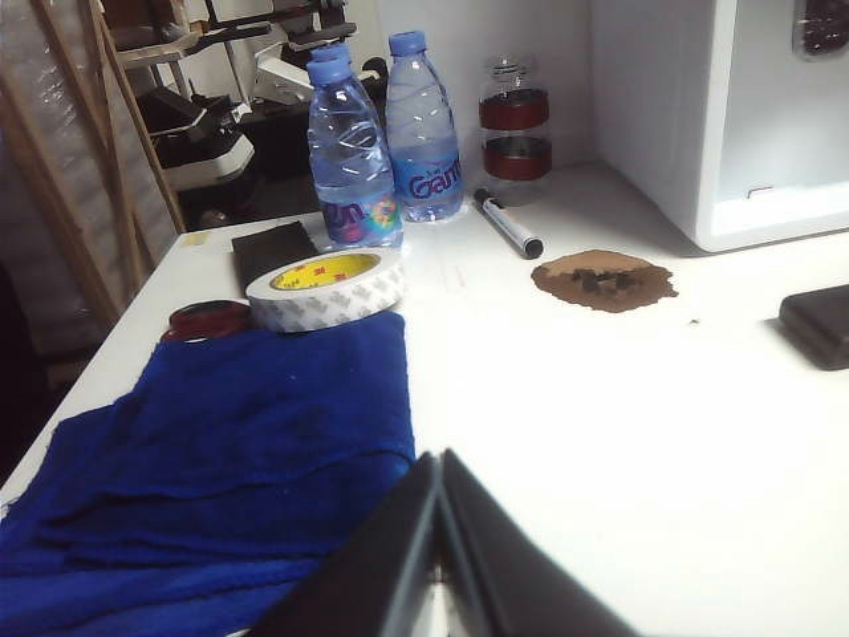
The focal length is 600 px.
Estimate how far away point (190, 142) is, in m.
2.544
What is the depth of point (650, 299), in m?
0.418
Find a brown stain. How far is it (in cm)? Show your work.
Pixel: (600, 279)
Endpoints: (537, 267), (676, 295)
Apparent size = sqrt((676 - 537)**2 + (295 - 267)**2) = 142 px
True size ~ 10.9 cm
Depth = focal length * true size / apparent size = 600 * 10.9 / 142 = 46.1 cm
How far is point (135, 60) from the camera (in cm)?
256.6
